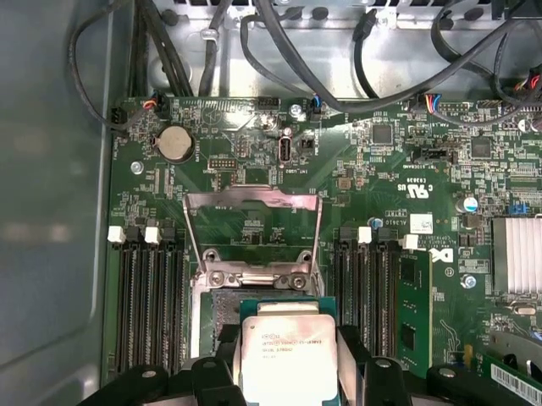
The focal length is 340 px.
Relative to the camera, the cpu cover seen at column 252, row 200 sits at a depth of 0.198 meters.
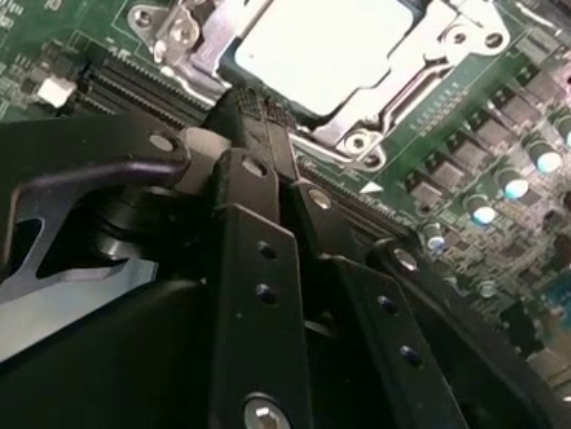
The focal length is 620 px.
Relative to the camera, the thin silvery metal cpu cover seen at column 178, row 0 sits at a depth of 0.174 meters.
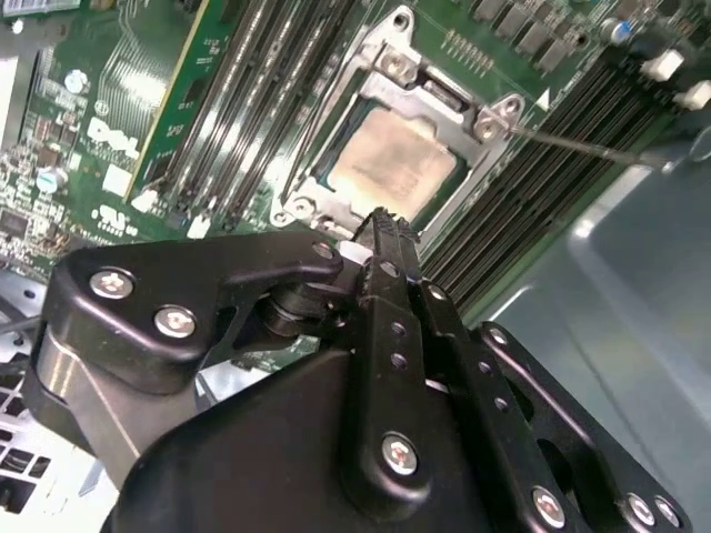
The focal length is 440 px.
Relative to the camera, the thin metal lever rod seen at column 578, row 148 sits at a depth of 0.186 meters.
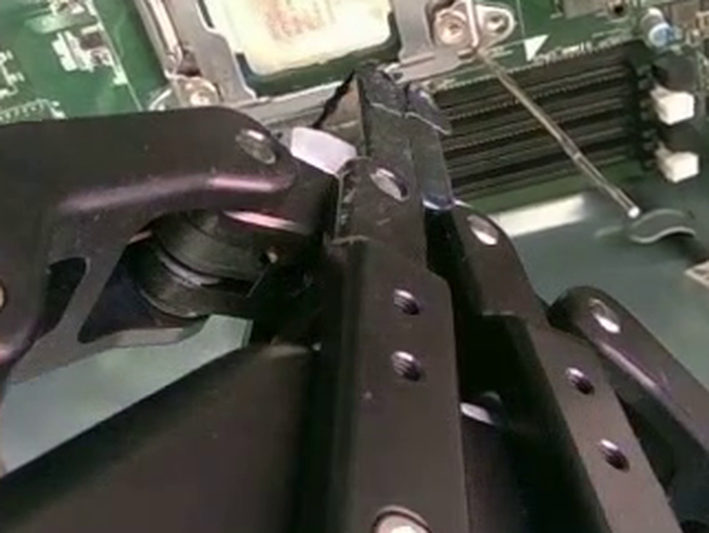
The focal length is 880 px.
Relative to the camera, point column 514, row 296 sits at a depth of 0.113 meters.
